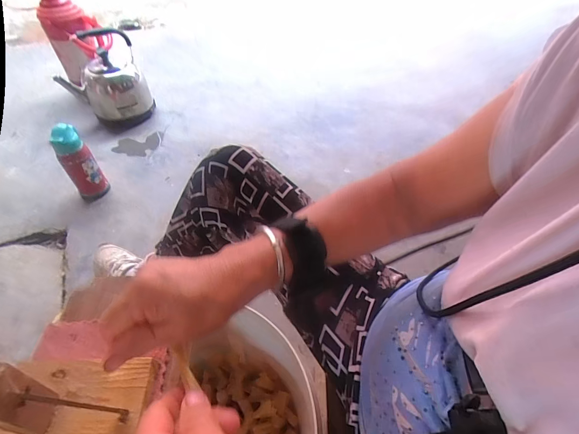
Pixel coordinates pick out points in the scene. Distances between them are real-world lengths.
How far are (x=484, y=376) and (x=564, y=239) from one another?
3.76 inches

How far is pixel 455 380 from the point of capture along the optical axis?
0.804ft

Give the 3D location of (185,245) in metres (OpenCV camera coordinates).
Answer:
(-0.180, 0.049, 0.545)

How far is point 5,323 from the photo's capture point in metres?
0.714

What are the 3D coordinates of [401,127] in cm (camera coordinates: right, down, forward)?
(45.9, -36.5, 128.2)

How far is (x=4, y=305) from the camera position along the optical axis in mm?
738

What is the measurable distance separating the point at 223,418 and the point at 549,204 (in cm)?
25.7

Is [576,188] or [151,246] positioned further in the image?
[151,246]

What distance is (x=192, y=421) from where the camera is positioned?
190 mm

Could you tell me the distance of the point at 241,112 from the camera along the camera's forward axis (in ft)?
4.182

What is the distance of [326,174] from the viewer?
104.1 centimetres

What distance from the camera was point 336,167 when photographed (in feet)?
3.494

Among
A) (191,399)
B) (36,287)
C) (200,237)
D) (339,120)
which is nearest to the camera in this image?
(191,399)

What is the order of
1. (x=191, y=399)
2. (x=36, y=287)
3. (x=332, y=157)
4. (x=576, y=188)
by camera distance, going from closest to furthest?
(x=576, y=188)
(x=191, y=399)
(x=36, y=287)
(x=332, y=157)

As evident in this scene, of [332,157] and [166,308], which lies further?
[332,157]

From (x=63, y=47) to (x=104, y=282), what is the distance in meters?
1.169

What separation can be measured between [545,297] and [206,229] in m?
0.423

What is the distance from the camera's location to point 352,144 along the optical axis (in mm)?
1165

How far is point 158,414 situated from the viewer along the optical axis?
203 millimetres

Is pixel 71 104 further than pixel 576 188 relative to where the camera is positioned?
Yes

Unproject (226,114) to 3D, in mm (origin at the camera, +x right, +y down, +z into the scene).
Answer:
(-257, -416, 1271)

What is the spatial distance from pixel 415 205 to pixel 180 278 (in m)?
0.225

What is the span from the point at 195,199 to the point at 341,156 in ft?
2.406
